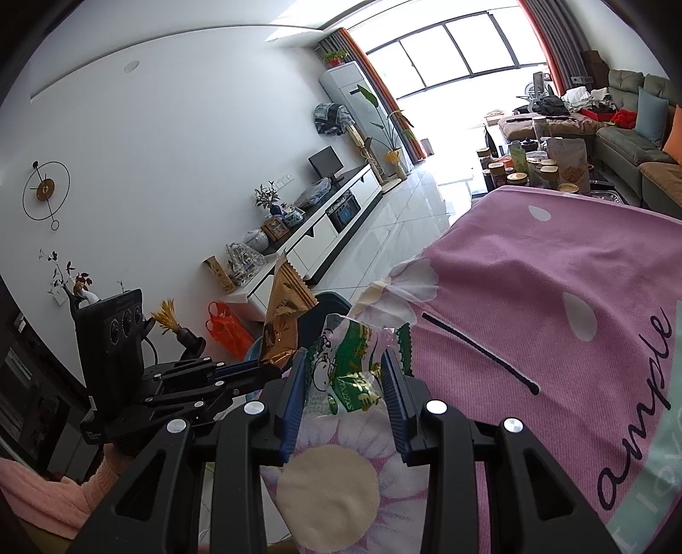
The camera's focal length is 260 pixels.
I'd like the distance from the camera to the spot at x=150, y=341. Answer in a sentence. It's about 1.20m away.
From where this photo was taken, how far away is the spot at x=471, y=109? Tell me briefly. Roughly 3.15m from the viewpoint.
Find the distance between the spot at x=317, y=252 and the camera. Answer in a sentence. It's about 1.98m away.
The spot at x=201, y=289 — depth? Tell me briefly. Around 1.61m.
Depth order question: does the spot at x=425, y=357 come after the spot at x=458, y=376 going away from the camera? yes
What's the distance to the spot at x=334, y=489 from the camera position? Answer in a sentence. The depth is 0.14m.
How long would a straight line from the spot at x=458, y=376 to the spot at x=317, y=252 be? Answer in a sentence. I get 1.88m.
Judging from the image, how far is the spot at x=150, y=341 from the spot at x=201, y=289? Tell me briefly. Around 0.53m, point to point.
